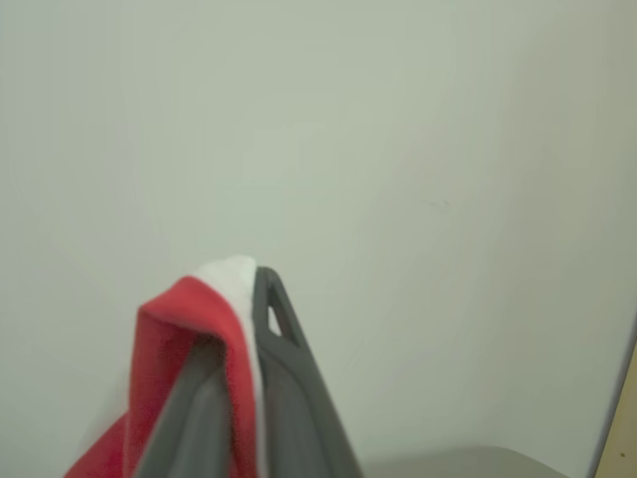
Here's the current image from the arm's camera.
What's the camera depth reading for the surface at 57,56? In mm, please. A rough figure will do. Approximately 429 mm.
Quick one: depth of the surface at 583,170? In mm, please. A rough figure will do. Maybe 719 mm.
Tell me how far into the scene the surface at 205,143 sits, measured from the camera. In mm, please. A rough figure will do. The camera is 492 mm from the surface at 205,143.
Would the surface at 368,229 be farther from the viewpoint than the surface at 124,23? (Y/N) Y.
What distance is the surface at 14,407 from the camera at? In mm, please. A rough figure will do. Roughly 461 mm.
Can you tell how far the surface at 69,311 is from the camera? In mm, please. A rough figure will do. I'd estimate 475 mm.
